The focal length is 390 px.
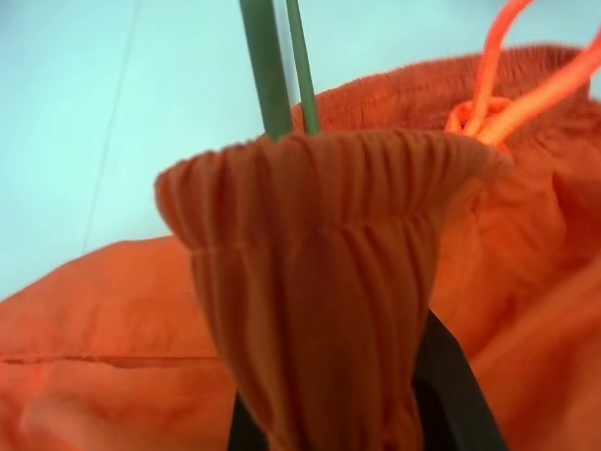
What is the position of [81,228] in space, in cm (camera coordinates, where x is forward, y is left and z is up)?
(25.3, 14.3, -0.2)

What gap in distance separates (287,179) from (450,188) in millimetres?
30

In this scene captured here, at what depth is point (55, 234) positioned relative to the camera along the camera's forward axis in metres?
0.26

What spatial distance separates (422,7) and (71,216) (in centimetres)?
26.4

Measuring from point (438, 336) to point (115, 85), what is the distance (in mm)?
333

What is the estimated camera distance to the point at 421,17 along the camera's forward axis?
0.23m

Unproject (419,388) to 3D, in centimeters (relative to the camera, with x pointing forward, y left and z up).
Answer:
(6.1, -1.9, -2.6)

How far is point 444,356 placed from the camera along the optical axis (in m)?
0.07

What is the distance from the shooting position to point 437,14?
0.741 ft

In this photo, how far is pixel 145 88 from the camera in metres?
0.30

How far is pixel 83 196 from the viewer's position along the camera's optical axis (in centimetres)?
26.7

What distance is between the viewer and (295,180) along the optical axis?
0.178 ft

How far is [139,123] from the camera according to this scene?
0.28 metres

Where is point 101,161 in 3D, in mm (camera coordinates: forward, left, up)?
(277, 142, 46)

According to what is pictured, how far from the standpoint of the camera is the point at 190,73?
11.43 inches

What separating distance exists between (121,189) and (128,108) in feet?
0.25

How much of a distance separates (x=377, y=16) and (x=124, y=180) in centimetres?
19.7
